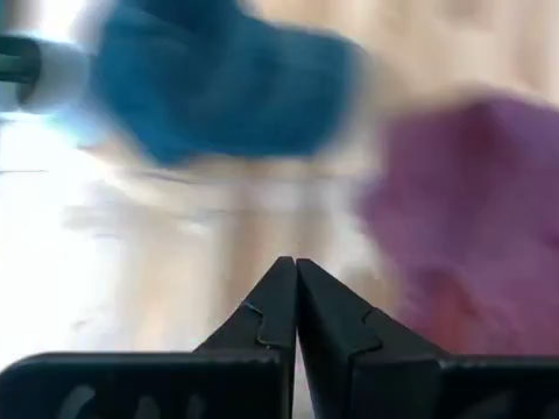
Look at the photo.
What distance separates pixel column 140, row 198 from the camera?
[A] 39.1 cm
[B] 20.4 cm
A
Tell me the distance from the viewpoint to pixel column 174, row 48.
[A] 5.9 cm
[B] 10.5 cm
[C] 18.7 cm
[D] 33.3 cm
D
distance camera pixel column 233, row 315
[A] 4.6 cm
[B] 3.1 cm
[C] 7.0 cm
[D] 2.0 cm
C
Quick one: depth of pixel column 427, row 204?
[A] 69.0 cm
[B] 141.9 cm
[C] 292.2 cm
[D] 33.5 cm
D
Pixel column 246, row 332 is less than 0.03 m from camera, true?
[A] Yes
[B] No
B
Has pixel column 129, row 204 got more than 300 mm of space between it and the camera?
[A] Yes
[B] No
A
